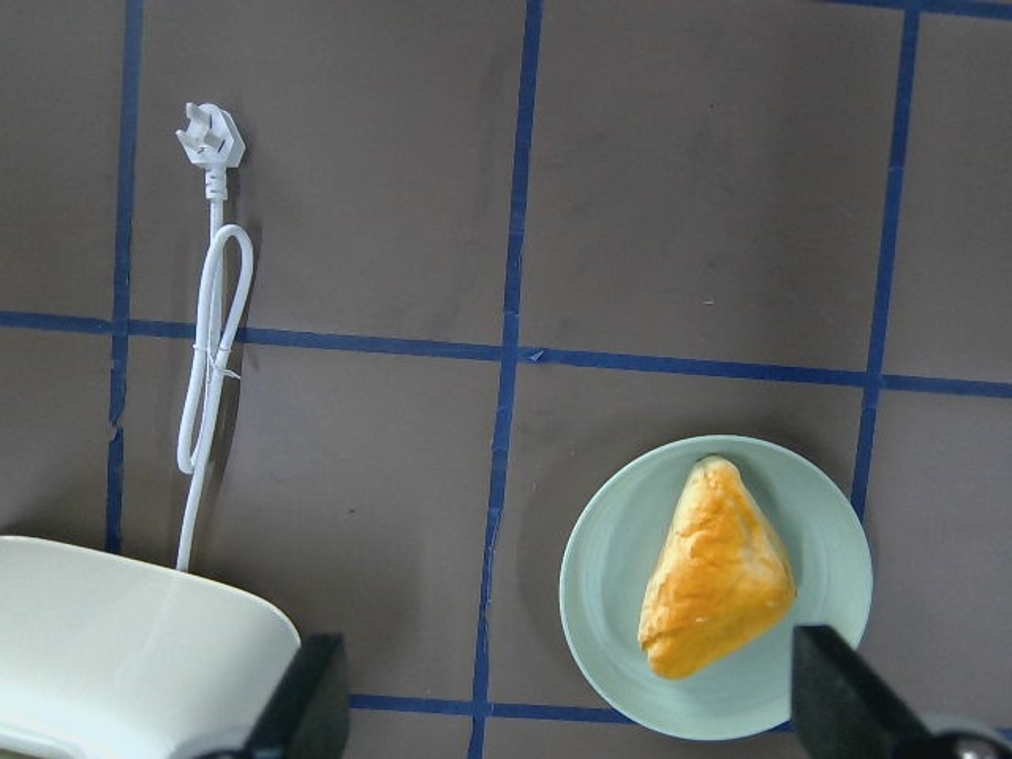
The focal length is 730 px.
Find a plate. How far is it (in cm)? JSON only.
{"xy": [739, 696], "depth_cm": 48.3}
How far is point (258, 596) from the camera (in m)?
0.455
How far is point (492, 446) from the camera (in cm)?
47.3
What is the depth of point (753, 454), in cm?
45.9
